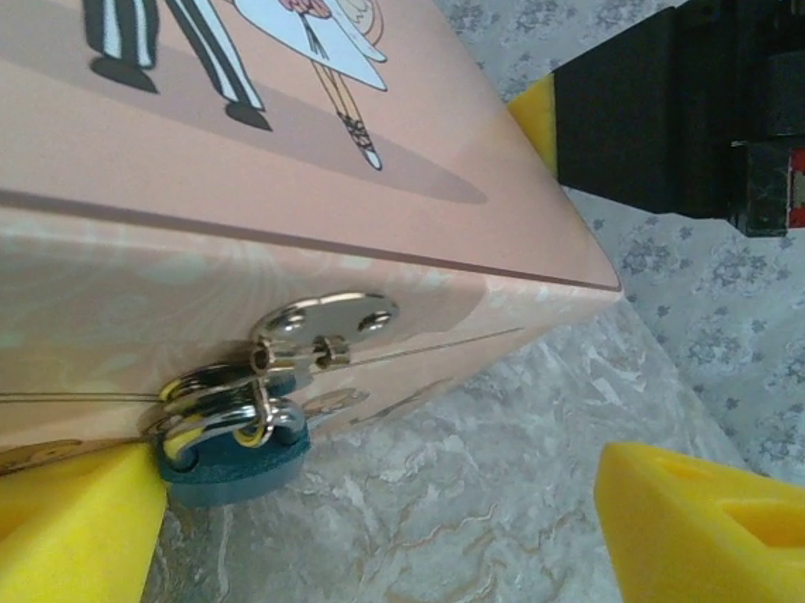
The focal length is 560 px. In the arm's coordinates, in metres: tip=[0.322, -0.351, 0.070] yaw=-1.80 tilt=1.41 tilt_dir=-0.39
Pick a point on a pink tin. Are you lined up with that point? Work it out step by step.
Pink tin: at (477, 195)
Going straight down, the gripper lands at: (207, 570)
Gap right in the picture ≈ -0.008 m (measured in the arm's xy plane; from this camera angle, the point appears right of the landing spot)
Gap up in the picture ≈ 0.038 m
Picture right, in the arm's axes = (cos(yaw), sin(yaw)) = (cos(-1.80), sin(-1.80)) = (-0.227, -0.974)
Picture up, in the arm's axes = (-sin(yaw), cos(yaw)) = (0.974, -0.227)
Move = gap right × picture right + gap up × picture up = -0.008 × (-0.227, -0.974) + 0.038 × (0.974, -0.227) = (0.039, -0.001) m
New position = tip + move = (0.322, -0.351) + (0.039, -0.001) = (0.361, -0.352) m
Distance to move = √(0.039² + (-0.001)²) = 0.039 m
Lined up (within 0.02 m)? 0.039 ≥ 0.02, so no
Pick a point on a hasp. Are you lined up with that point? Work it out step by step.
Hasp: at (322, 321)
Going straight down, the gripper lands at: (207, 570)
Gap right in the picture ≈ -0.030 m (measured in the arm's xy plane; from this camera angle, the point appears right of the landing spot)
Gap up in the picture ≈ -0.002 m
Picture right, in the arm's axes = (cos(yaw), sin(yaw)) = (cos(-1.80), sin(-1.80)) = (-0.227, -0.974)
Picture up, in the arm's axes = (-sin(yaw), cos(yaw)) = (0.974, -0.227)
Move = gap right × picture right + gap up × picture up = -0.030 × (-0.227, -0.974) + (-0.002) × (0.974, -0.227) = (0.005, 0.030) m
New position = tip + move = (0.322, -0.351) + (0.005, 0.030) = (0.327, -0.321) m
Distance to move = √(0.005² + 0.030²) = 0.030 m
Lined up (within 0.02 m)? 0.030 ≥ 0.02, so no
